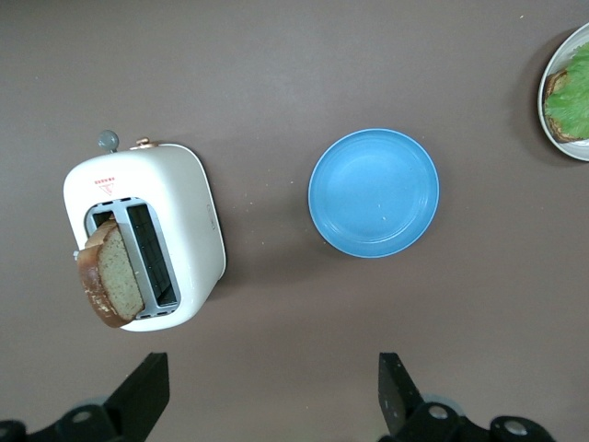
Between the toaster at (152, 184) and the blue plate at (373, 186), the end effector is closest to the toaster.
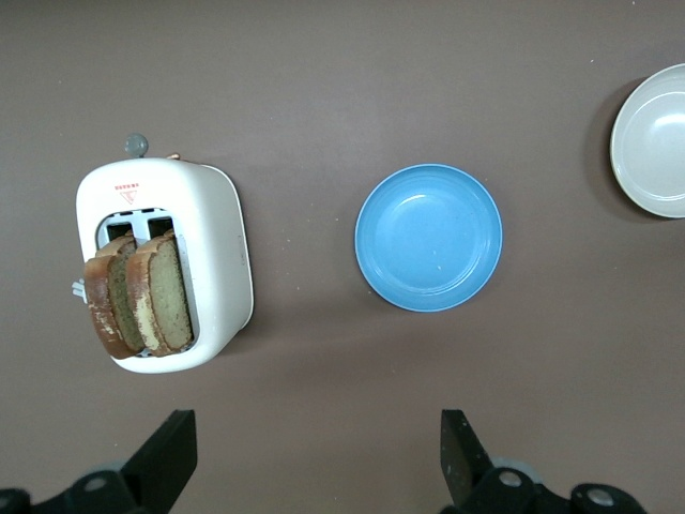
Between the blue plate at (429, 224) and the toaster, the end effector is closest to the toaster.
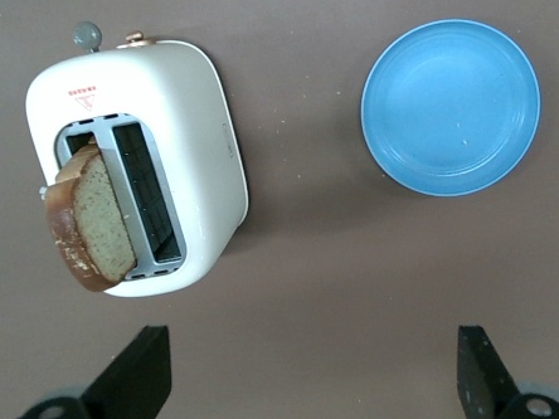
Between the toaster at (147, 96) and the blue plate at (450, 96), the end effector is closest to the toaster.
